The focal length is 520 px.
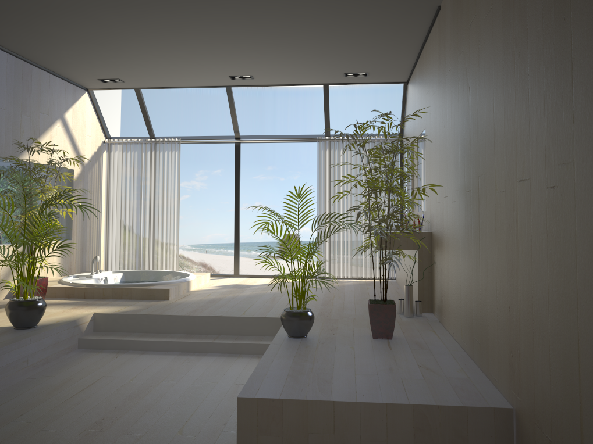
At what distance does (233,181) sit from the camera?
1792cm

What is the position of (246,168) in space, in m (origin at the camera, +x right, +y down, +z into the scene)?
(-1.76, -1.87, 17.97)

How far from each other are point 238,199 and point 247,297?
229 centimetres

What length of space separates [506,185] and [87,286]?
4.76m

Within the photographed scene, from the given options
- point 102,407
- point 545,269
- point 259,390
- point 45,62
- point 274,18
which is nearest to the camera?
point 545,269

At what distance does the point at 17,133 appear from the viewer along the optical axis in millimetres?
5831

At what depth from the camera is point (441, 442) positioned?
2566mm

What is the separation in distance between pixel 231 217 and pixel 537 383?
16.1 metres

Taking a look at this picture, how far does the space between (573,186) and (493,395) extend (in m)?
1.35

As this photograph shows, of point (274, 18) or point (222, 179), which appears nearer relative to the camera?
point (274, 18)

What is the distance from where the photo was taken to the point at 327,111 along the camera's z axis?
24.1 ft

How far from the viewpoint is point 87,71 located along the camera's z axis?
253 inches

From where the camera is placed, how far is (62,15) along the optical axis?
4630mm

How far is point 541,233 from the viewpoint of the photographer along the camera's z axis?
6.98 feet

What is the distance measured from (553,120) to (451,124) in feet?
6.68

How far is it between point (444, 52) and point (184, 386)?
129 inches

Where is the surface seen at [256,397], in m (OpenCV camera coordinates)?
(-0.20, 0.89, 2.67)

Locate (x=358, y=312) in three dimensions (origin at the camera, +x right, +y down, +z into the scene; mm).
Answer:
(595, 867, 4984)

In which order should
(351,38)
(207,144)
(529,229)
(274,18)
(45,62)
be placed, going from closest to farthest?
1. (529,229)
2. (274,18)
3. (351,38)
4. (45,62)
5. (207,144)

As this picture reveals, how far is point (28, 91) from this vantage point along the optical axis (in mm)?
6000

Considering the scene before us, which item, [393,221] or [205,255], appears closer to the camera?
[393,221]

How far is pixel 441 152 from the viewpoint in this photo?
4409 mm

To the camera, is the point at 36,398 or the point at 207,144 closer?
the point at 36,398
